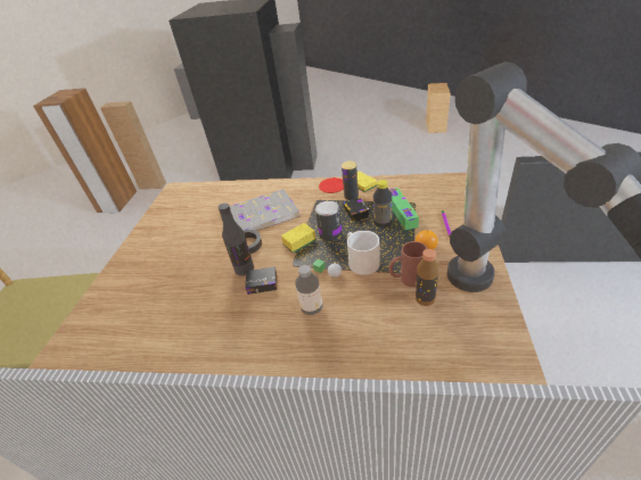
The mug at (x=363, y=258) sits 1.07 m from the camera.
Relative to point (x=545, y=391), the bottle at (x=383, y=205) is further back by 0.67 m.
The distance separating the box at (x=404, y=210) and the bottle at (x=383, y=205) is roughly 0.09 m.
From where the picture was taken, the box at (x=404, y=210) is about 1.25 m away.
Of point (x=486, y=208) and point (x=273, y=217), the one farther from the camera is point (x=273, y=217).
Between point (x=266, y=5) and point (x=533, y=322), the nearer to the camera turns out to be point (x=533, y=322).
